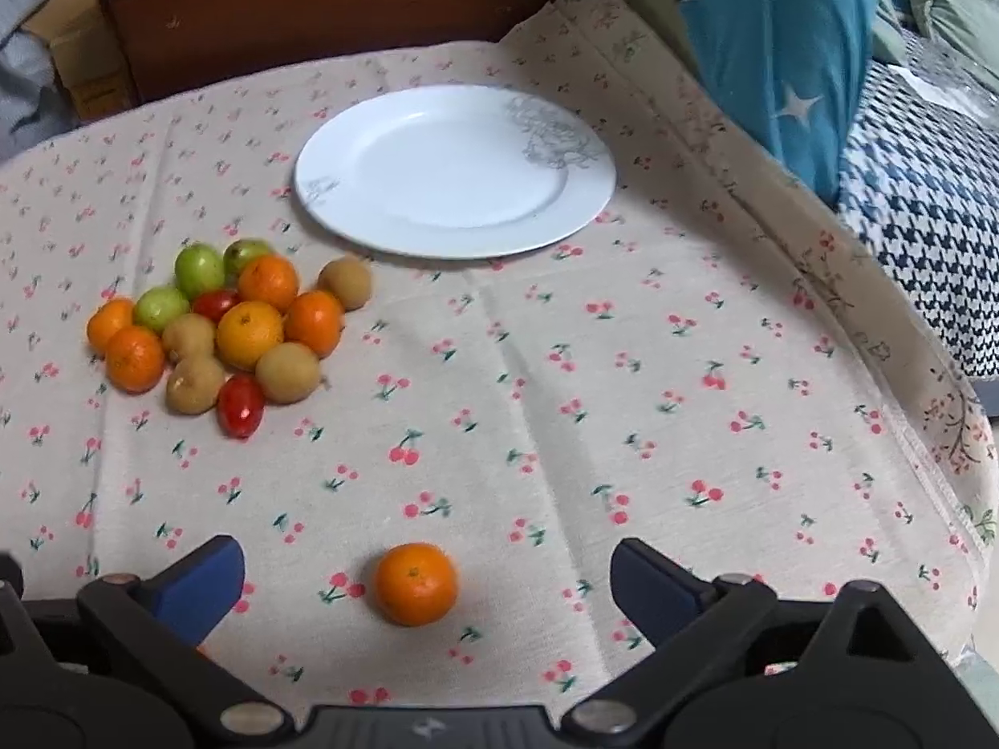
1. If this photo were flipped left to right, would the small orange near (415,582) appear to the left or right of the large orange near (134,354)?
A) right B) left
B) left
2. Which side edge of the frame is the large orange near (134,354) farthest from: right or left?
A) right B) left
A) right
